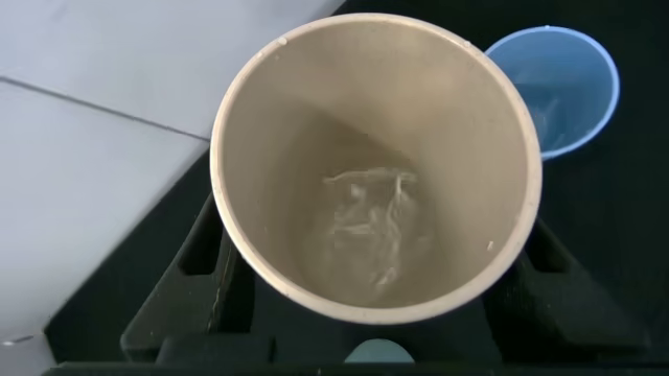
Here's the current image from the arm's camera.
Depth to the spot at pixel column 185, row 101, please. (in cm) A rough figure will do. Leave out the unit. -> 37
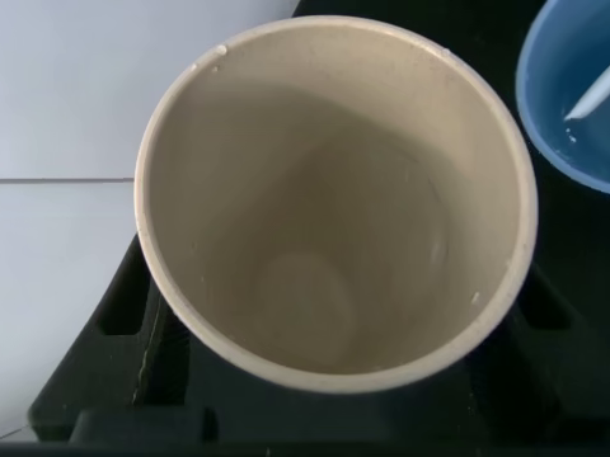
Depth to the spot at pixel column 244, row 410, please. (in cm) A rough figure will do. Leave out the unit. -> 37
